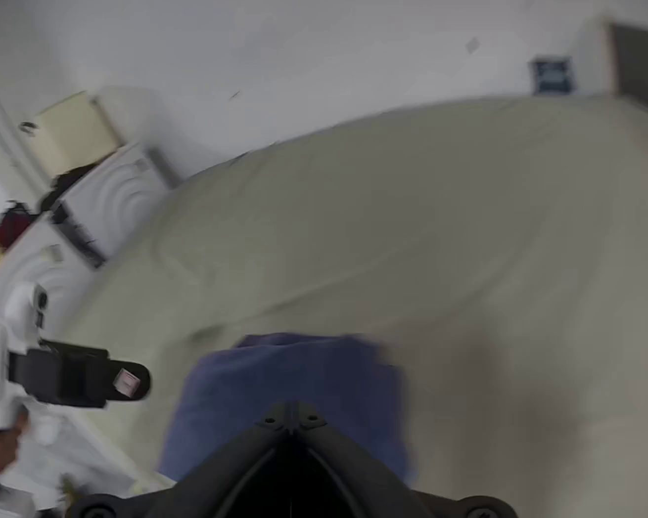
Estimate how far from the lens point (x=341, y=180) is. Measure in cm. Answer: Depth: 55.5 cm.
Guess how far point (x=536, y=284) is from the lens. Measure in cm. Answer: Point (x=536, y=284) sits about 22.4 cm away.
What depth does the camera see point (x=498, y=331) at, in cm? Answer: Point (x=498, y=331) sits about 21.4 cm away.
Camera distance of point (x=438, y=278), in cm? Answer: Depth: 28.7 cm.
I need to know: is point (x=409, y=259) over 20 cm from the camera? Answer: yes
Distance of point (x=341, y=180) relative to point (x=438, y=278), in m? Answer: It's about 0.334 m.
